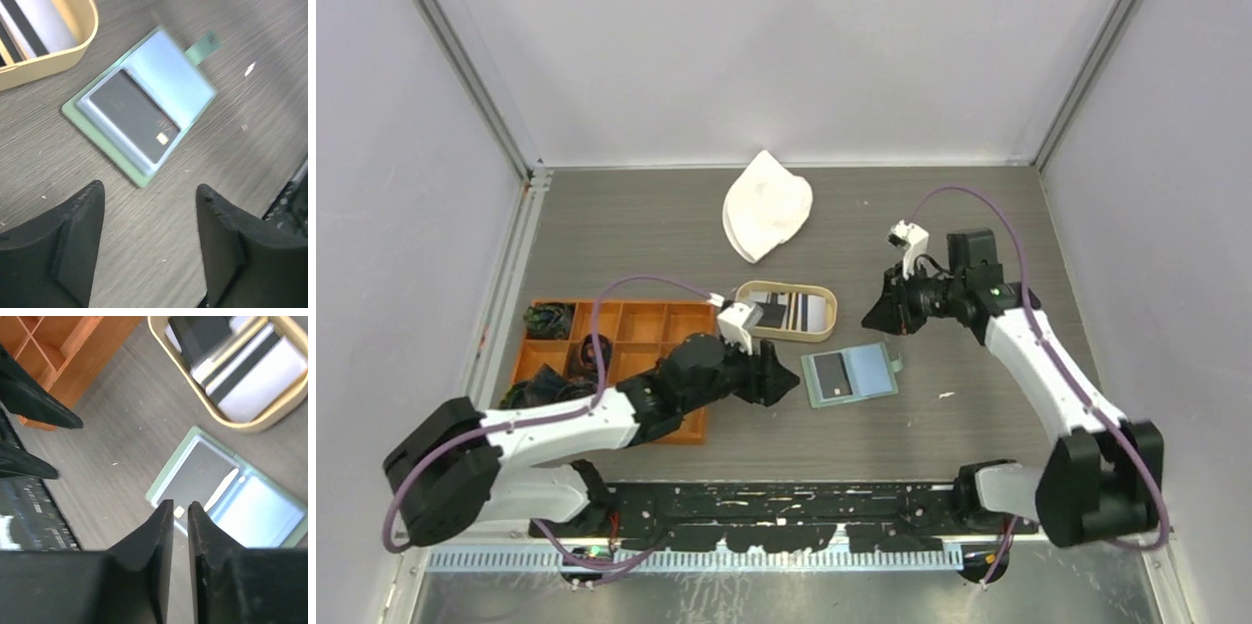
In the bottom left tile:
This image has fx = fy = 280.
Question: What's farther from the viewpoint: point (x=213, y=420) or the tan tray located at (x=262, y=421)?
Answer: Point (x=213, y=420)

Question: What distance is point (x=126, y=419) from the camera at? Roughly is fine.
Answer: Roughly 0.37 m

Question: In this image, is the holder located at (x=266, y=509) over 0.1 m away from the camera? (Y/N)
Answer: Y

Question: Do you think point (x=33, y=519) or point (x=139, y=358) is closer to the camera?
Answer: Point (x=139, y=358)

Question: Say which is more distant from the camera: point (x=145, y=555) or point (x=155, y=489).
Answer: Point (x=155, y=489)

